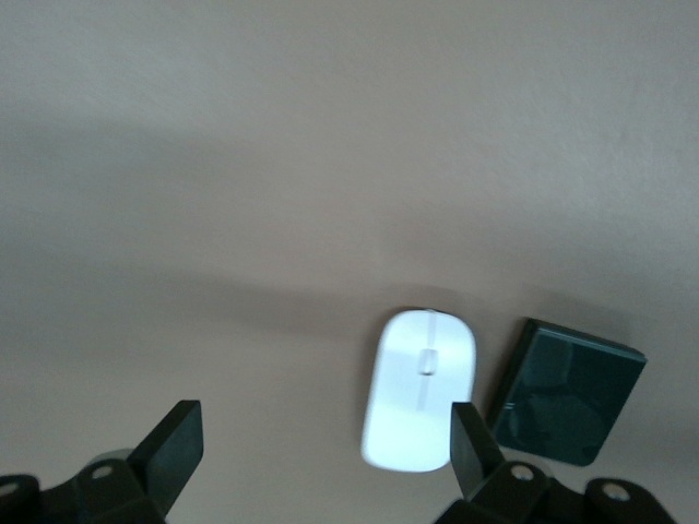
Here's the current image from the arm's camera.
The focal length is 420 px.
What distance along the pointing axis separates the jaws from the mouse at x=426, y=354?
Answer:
To be level with the mouse, the gripper must still advance 8.3cm.
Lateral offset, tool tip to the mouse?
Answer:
The TCP must translate sideways to align with the mouse, by 5.3cm right.
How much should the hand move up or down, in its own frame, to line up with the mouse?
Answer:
In the gripper's frame, the mouse sits relative to its pointing line, up or down, at 0.4cm up.
